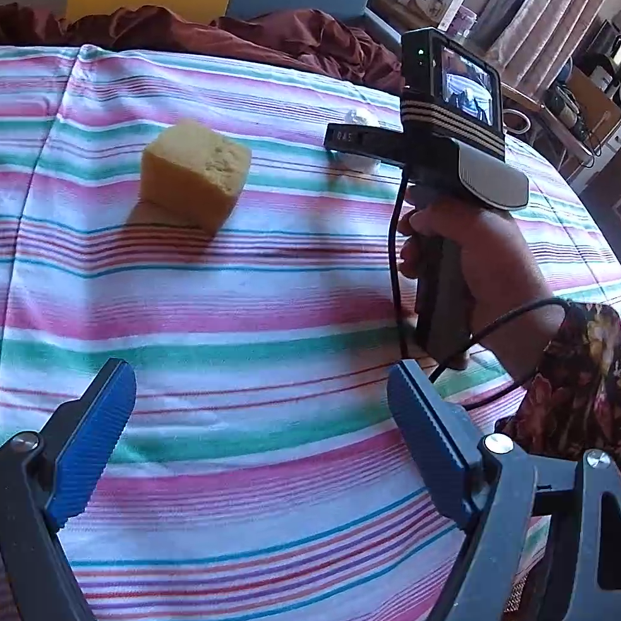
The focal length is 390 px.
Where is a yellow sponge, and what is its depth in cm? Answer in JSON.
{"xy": [195, 172], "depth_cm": 21.5}
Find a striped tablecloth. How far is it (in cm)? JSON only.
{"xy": [282, 307], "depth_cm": 22.1}
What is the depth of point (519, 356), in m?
0.178
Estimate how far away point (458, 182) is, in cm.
18.5
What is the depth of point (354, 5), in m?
0.865
